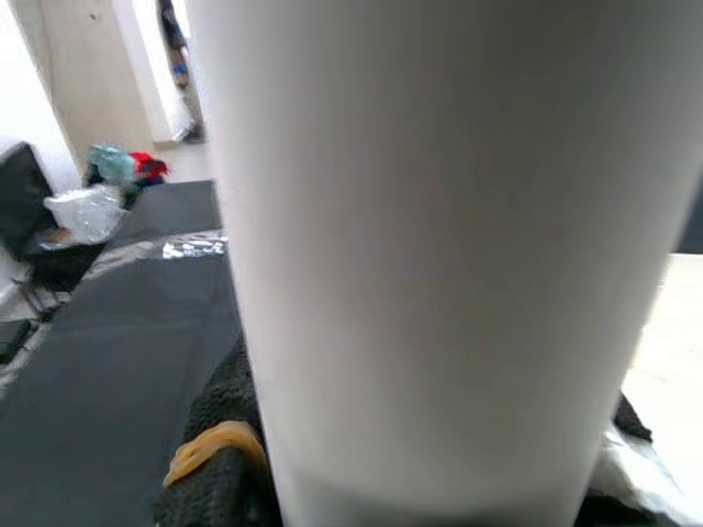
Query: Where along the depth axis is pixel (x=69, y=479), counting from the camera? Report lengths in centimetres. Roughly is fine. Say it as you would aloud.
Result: twenty-six centimetres
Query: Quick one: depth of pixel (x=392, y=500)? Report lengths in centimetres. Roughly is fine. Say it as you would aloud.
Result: six centimetres
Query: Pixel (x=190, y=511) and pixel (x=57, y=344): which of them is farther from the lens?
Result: pixel (x=57, y=344)
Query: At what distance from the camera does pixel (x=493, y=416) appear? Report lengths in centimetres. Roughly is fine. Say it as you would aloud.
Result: five centimetres
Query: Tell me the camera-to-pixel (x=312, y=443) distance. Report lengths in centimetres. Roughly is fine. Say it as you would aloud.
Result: six centimetres
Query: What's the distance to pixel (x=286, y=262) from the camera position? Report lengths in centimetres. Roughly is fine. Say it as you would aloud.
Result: five centimetres
